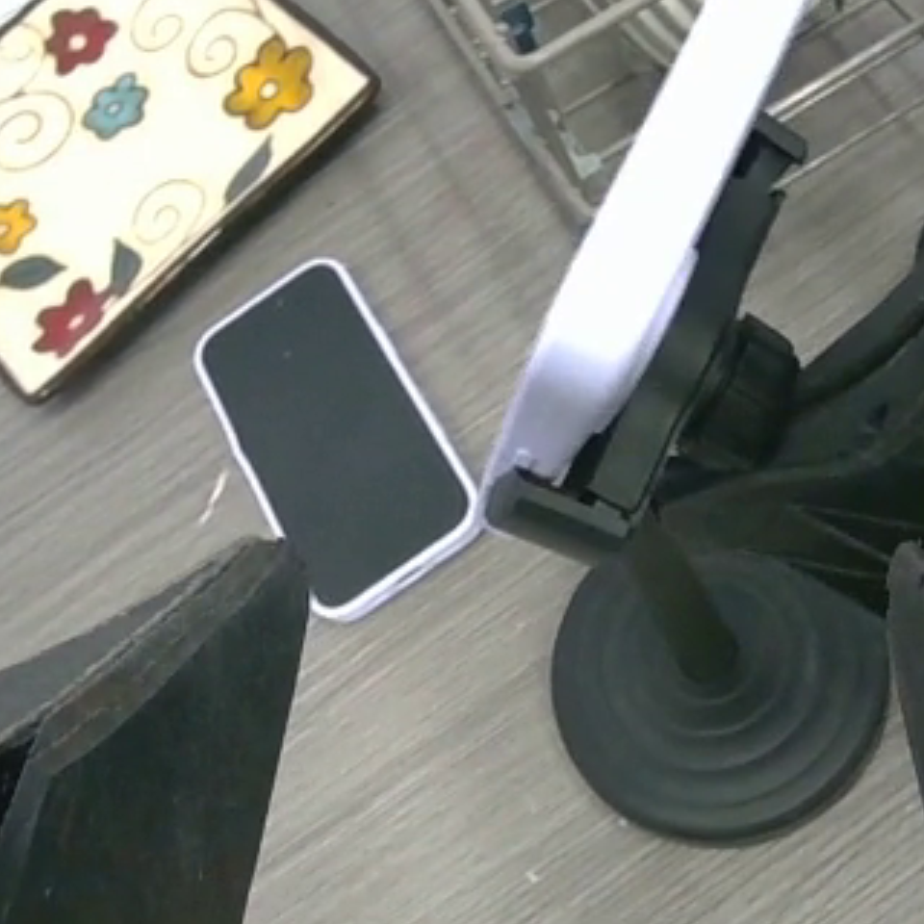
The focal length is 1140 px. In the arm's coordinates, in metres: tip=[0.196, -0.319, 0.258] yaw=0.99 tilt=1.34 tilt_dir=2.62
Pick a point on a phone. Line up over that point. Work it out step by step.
Phone: pixel (345, 454)
Spot straight below the gripper: (767, 817)
Offset right in the image ≈ -0.154 m
Offset up in the image ≈ 0.140 m
Image right, in the arm's axes = (cos(yaw), sin(yaw)) = (cos(0.99), sin(0.99)) = (0.549, 0.836)
Image up, in the arm's axes = (-sin(yaw), cos(yaw)) = (-0.836, 0.549)
Move = offset right * image right + offset up * image up = -0.154 * (0.549, 0.836) + 0.140 * (-0.836, 0.549) = (-0.202, -0.052) m
Goal = tip + move = (0.196, -0.319) + (-0.202, -0.052) = (-0.006, -0.371) m
Length of the move = sqrt((-0.202)^2 + (-0.052)^2) = 0.209 m
Lined up already (within 0.02 m)? 0.209 >= 0.02, so no
